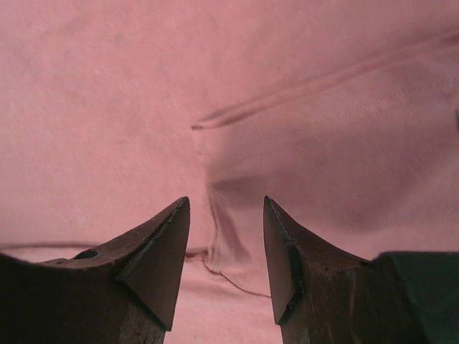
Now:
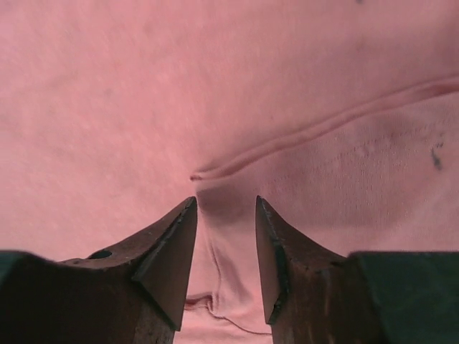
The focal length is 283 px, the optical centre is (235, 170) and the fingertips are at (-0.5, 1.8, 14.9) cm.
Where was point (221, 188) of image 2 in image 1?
[222, 139]
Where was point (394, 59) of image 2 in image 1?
[419, 1]
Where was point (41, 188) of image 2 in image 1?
[58, 131]
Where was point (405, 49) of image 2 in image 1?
out of view
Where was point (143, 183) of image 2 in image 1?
[148, 131]
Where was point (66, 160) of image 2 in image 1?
[79, 105]
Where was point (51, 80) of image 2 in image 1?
[67, 24]
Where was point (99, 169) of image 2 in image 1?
[108, 115]
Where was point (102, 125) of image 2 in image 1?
[112, 71]
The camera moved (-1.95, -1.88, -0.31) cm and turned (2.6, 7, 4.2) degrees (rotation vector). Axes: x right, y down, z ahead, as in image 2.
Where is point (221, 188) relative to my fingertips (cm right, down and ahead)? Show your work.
Match in image 1: (222, 139)
Lens distortion: small
Corrected for the turn = (222, 139) rotated by (-2.6, -7, -4.2) degrees = (185, 154)
Parallax in x = 185 - 221 = -36 px
Pixels from centre = 185 - 235 = -50 px
Depth = (focal length * move right - pixels from centre * move ahead) / parallax = (283 * (-1.95) - (-50) * (-0.31)) / (-36) = (-551.85 - 15.5) / (-36) = -567.35 / (-36) = 15.8 cm
Right of the camera = (x - centre x) * depth / focal length = (221 - 235) * 15.8 / 283 = -0.8 cm
Down from the camera = (y - centre y) * depth / focal length = (188 - 170) * 15.8 / 283 = 1.0 cm
From the fingertips = (right, down, depth) - fingertips = (-0.8, 1.0, 15.8) - (-0.5, 1.8, 14.9) = (-0.3, -0.8, 0.9) cm
Would the fingertips close on that exact spot? maybe
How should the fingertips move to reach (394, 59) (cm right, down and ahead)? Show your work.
Match in image 1: (419, 1)
Lens distortion: small
Corrected for the turn = (419, 1) rotated by (-2.6, -7, -4.2) degrees = (358, 17)
Parallax in y = 17 - 59 = -42 px
Pixels from centre = 17 - 170 = -153 px
Depth = (focal length * move down - pixels from centre * move ahead) / parallax = (283 * (-1.88) - (-153) * (-0.31)) / (-42) = (-532.04 - 47.43) / (-42) = -579.47 / (-42) = 13.8 cm
Right of the camera ≈ 7.9 cm
Down from the camera ≈ -5.5 cm
From the fingertips = (right, down, depth) - fingertips = (7.9, -5.5, 13.8) - (-0.5, 1.8, 14.9) = (8.4, -7.3, -1.1) cm
Would the fingertips close on that exact spot? no
